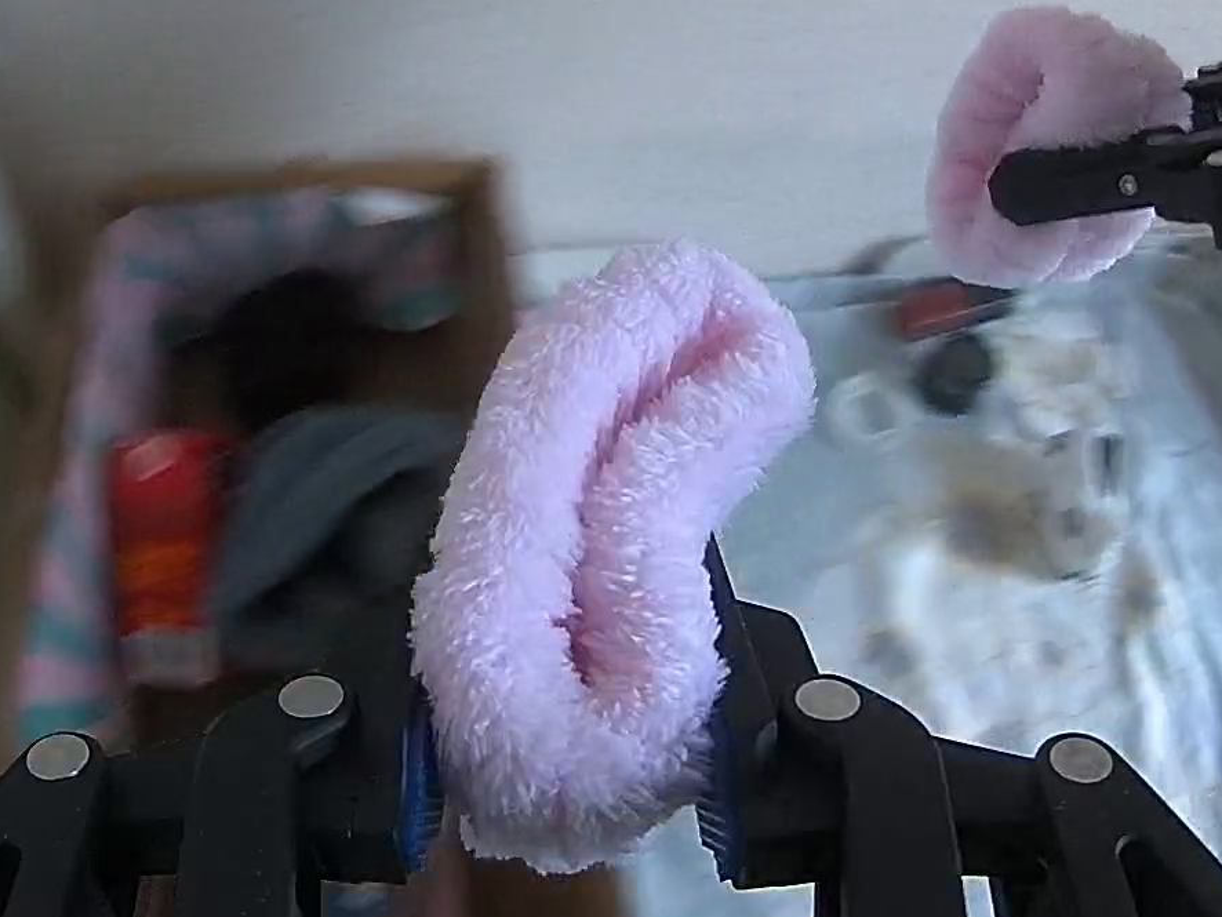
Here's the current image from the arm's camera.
> Range to the fluffy pink sock @ (643, 406)?
107 mm
> I need the width of the fluffy pink sock @ (643, 406).
32 mm
